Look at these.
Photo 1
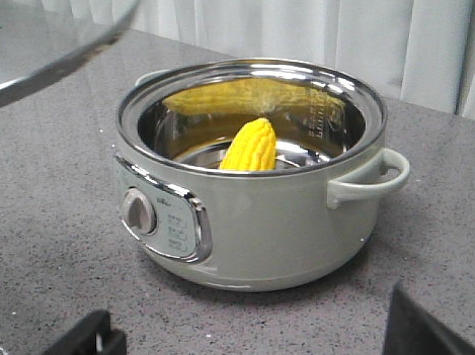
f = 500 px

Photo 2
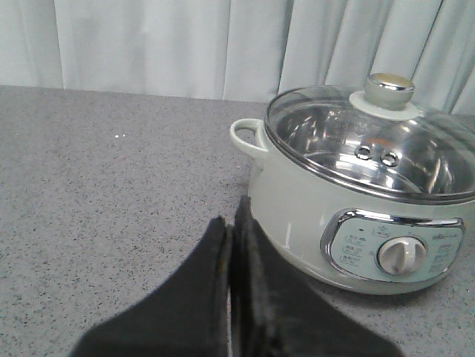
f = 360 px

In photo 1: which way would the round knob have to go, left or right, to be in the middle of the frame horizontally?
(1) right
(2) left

(1)

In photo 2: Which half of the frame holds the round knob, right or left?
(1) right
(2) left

(1)

